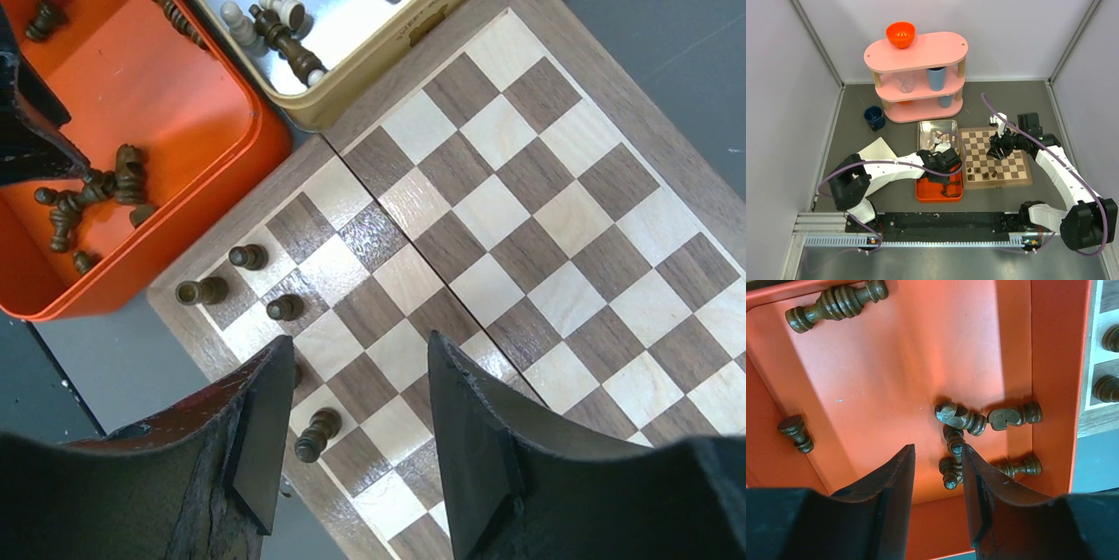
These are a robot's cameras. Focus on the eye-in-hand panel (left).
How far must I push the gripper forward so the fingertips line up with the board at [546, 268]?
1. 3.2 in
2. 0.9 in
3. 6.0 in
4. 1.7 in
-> 1.
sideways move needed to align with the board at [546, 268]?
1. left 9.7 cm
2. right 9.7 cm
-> 2.
